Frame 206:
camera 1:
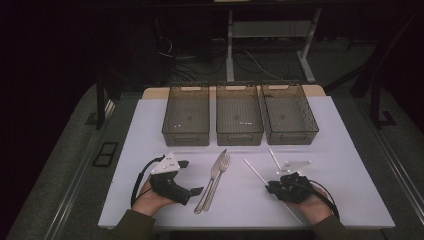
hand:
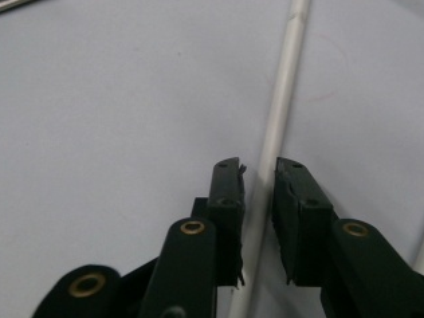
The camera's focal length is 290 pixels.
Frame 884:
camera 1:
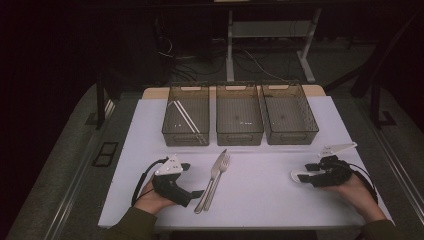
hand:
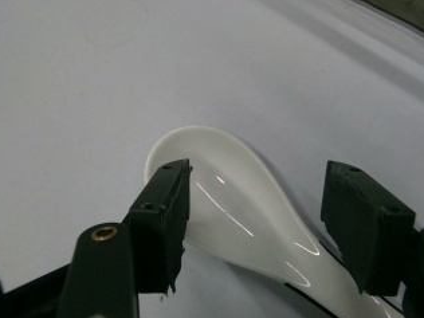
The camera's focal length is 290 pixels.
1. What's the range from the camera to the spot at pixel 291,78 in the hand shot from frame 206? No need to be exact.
5 inches.
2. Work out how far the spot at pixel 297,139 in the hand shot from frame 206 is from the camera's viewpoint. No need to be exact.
5 inches.
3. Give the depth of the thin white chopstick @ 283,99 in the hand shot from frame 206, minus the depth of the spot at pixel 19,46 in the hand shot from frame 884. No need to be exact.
-2 inches.
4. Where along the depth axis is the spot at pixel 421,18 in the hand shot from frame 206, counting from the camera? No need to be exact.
5 inches.
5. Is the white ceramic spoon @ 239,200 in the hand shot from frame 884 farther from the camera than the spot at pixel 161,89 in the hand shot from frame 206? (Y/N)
N.
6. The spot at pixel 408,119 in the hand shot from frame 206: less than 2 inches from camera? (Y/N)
N.
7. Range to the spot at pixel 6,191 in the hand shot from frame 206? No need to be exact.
5 inches.
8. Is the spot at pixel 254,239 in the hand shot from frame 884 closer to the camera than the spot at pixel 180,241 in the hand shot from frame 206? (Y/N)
N.
